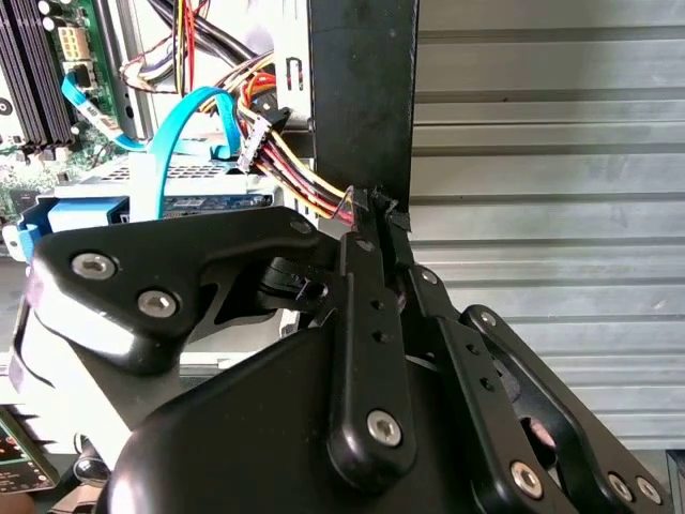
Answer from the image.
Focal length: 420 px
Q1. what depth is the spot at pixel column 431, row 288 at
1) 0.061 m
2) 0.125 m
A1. 2

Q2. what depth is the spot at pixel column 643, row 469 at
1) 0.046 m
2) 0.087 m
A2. 2

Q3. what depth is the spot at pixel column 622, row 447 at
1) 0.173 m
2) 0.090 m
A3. 2

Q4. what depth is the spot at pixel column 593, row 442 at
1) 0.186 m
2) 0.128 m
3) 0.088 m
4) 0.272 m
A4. 3

